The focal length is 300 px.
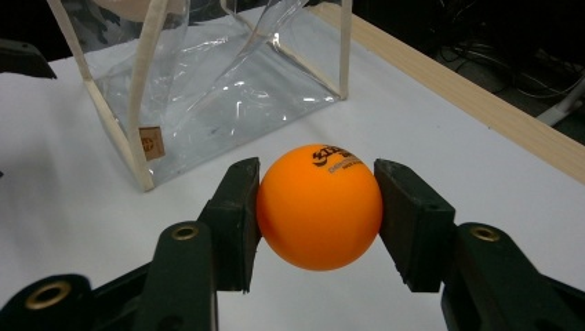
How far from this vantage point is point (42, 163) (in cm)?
29.2

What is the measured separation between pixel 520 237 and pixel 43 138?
1.541 feet

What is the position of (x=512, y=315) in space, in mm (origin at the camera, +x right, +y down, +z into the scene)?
(35, 24, 47)

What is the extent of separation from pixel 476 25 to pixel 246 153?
1.940m

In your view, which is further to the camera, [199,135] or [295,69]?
[295,69]

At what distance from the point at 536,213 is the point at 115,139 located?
0.411m

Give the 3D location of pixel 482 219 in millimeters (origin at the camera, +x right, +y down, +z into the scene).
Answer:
(170, 49, 266)

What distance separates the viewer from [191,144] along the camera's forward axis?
0.314 metres

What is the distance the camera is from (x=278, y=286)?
0.738ft

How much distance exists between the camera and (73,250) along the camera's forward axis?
0.237 m

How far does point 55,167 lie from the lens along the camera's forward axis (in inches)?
11.38

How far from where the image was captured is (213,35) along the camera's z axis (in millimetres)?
451

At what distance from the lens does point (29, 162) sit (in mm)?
292

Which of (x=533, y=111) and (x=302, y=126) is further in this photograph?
(x=533, y=111)

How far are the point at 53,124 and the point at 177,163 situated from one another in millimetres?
156

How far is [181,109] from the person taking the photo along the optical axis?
34.6cm

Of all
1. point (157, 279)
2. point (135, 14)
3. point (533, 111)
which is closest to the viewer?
point (157, 279)

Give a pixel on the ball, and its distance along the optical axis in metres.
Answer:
(318, 206), 0.069 metres
